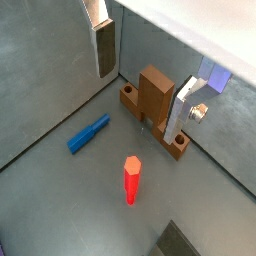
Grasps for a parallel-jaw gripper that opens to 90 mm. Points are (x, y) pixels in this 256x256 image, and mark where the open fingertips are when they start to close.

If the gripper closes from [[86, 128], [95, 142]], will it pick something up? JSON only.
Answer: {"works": true}

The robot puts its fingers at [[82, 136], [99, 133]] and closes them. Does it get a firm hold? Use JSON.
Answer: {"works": false, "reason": "too_narrow"}

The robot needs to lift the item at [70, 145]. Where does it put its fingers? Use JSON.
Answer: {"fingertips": [[83, 127], [97, 143]]}

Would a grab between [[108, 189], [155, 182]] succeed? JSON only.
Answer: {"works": true}

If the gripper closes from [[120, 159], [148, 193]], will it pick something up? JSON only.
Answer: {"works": true}

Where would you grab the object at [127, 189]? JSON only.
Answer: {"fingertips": [[117, 176], [146, 181]]}

